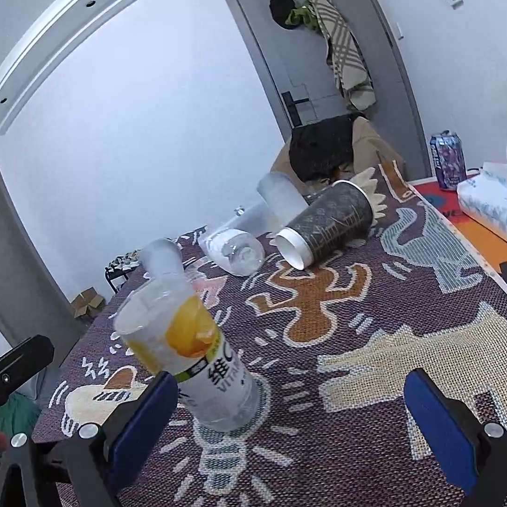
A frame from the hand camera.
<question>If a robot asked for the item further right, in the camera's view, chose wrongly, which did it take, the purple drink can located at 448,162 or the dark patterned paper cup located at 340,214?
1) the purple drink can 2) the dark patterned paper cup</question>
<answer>2</answer>
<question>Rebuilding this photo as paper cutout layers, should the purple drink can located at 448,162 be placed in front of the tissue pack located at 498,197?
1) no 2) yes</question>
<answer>1</answer>
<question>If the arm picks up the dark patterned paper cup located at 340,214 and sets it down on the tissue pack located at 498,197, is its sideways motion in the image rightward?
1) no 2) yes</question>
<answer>2</answer>
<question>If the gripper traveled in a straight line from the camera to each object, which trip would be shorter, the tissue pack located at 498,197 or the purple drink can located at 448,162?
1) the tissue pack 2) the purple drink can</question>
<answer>1</answer>
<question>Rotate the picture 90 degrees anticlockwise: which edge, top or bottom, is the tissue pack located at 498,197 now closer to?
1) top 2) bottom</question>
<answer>1</answer>
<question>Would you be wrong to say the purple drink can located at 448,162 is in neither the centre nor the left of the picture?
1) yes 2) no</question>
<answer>2</answer>
